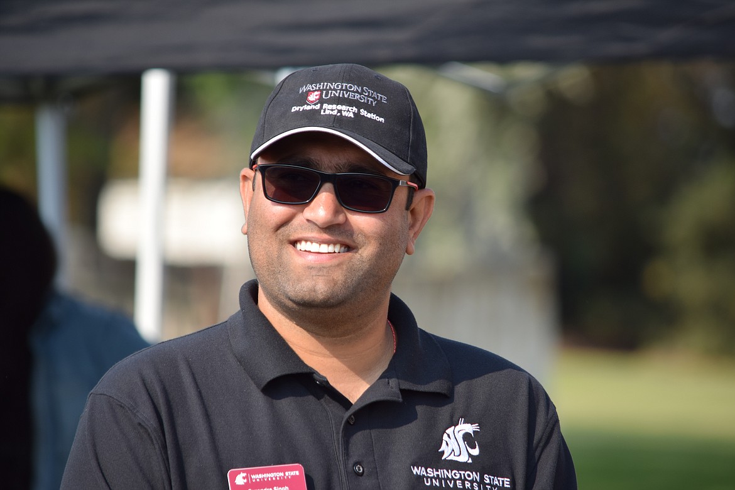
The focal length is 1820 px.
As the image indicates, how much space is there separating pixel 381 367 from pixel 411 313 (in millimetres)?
285

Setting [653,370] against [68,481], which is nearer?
[68,481]

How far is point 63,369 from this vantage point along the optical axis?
5922 millimetres

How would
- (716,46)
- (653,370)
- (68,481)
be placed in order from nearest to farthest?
(68,481) → (716,46) → (653,370)

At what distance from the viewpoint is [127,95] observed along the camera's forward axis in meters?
35.5

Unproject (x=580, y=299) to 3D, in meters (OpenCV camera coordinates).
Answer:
(5.65, 1.46, 48.31)

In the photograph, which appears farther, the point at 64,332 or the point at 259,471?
the point at 64,332

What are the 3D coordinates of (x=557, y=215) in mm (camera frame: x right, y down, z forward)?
(4902, -754, 46937)

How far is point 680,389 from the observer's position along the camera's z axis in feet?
99.1

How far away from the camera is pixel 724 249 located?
40.8 meters

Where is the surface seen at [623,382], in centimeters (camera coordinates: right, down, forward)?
(452, 243, 3209)

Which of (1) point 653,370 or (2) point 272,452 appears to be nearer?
(2) point 272,452

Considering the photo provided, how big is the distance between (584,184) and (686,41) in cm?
3969

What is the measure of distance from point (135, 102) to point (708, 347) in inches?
549

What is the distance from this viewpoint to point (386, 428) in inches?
144

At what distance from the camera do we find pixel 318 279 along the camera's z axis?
3.66 metres

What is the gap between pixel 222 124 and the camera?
40.5m

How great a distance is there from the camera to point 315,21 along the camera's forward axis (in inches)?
226

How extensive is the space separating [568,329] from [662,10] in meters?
42.9

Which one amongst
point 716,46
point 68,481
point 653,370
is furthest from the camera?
point 653,370

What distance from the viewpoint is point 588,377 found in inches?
1324

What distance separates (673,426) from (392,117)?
19062mm

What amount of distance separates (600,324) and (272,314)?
43378 millimetres
